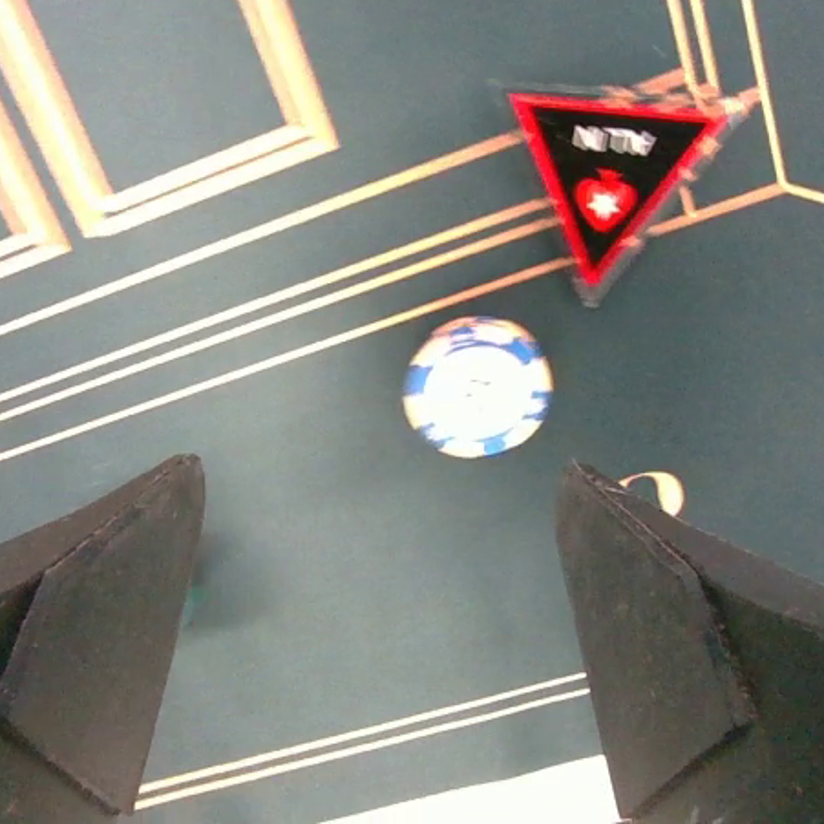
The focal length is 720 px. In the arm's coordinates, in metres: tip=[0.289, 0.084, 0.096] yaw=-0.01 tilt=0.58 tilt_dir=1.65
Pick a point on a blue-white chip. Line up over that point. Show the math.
Blue-white chip: pixel (479, 377)
Where the gripper would land: (397, 366)
Gap right in the picture ≈ 0.025 m
Gap up in the picture ≈ 0.003 m
Picture right, in the arm's axes = (cos(yaw), sin(yaw)) = (cos(-0.01), sin(-0.01)) = (1.000, -0.010)
Picture up, in the arm's axes = (-sin(yaw), cos(yaw)) = (0.010, 1.000)
Move = gap right * picture right + gap up * picture up = 0.025 * (1.000, -0.010) + 0.003 * (0.010, 1.000) = (0.025, 0.003) m
Target = tip + move = (0.289, 0.084) + (0.025, 0.003) = (0.314, 0.087) m
Distance to move = sqrt(0.025^2 + 0.003^2) = 0.025 m
Lined up to begin with (within 0.02 m)? 0.025 >= 0.02, so no
